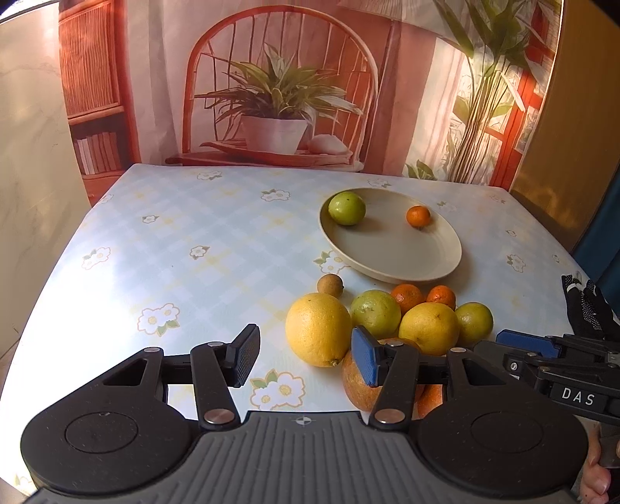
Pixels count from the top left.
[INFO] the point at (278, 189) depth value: 45.7 cm
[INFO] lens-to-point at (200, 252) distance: 33.1 cm
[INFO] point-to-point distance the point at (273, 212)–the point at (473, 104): 57.5 cm
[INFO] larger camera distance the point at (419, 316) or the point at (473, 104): the point at (473, 104)
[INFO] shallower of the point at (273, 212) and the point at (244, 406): the point at (244, 406)
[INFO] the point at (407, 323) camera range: 23.1 cm
